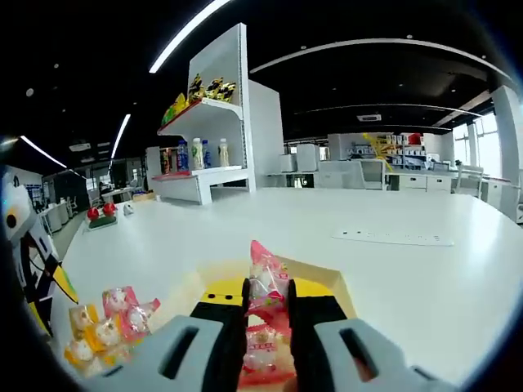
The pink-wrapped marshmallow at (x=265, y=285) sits 9.8 centimetres from the camera.
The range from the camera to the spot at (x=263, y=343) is 10.1 centimetres.
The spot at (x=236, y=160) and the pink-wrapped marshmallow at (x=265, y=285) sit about 98.0 centimetres from each other.
